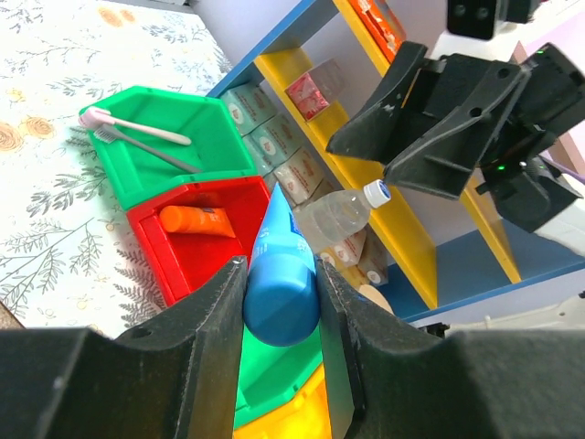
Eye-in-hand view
- How far is the spot at <92, 20> to the spot at <285, 412>?
A: 104.6 in
B: 21.7 in
C: 47.7 in
- B
- the camera and the spot at <17, 37> less than 30 in apart?
A: Yes
B: No
- A
- Tell me the distance between the spot at <492, 84> and the spot at <280, 371>.
A: 13.9 in
B: 7.1 in
- A
- What's the range from the camera to the spot at <92, 20>?
A: 19.2 in
B: 42.9 in
C: 28.7 in
- A
- Camera distance of the spot at <285, 412>?
A: 13.6 in
B: 7.7 in
- A
